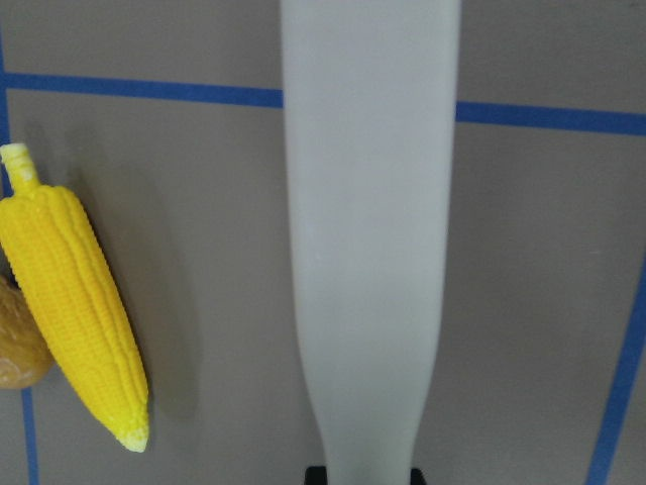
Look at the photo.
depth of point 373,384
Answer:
12.4 cm
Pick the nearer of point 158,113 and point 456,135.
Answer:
point 456,135
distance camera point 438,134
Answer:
11.1 cm
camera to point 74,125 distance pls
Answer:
29.3 cm
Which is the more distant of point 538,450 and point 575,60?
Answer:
point 538,450
